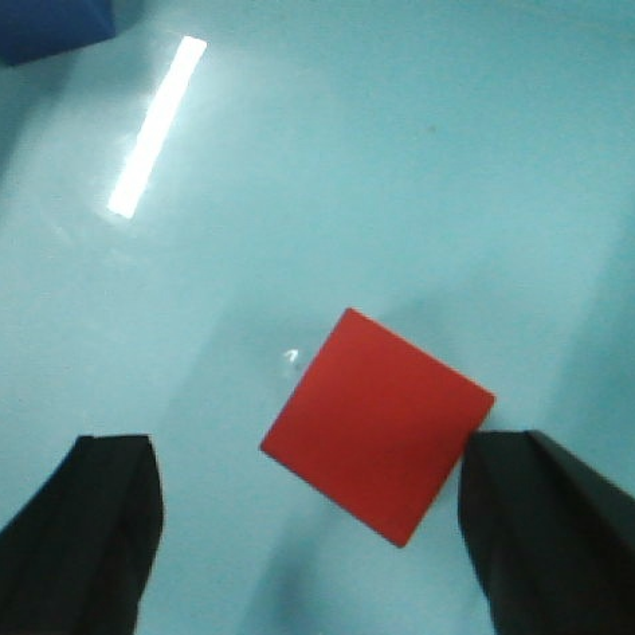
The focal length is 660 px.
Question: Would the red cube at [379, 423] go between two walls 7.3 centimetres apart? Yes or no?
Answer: Yes.

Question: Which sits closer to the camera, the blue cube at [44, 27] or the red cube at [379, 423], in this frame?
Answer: The red cube.

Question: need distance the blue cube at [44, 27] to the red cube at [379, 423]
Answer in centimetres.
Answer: Approx. 14.8 centimetres.

